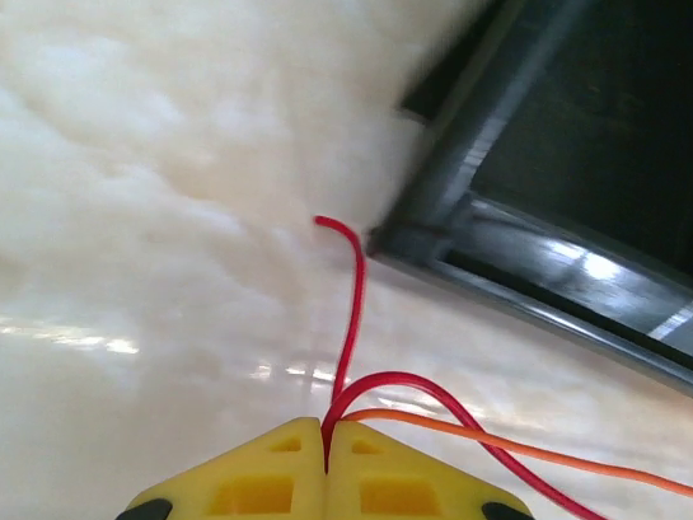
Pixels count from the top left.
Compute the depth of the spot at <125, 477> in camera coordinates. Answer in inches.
~4.7 inches.
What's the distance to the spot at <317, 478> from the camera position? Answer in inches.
~2.7 inches.
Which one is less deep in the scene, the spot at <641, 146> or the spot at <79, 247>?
The spot at <79, 247>.
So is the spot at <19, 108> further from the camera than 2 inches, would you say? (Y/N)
Y.
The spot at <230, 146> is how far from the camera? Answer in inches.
~5.4 inches.
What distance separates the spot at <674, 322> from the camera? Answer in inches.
~4.8 inches.
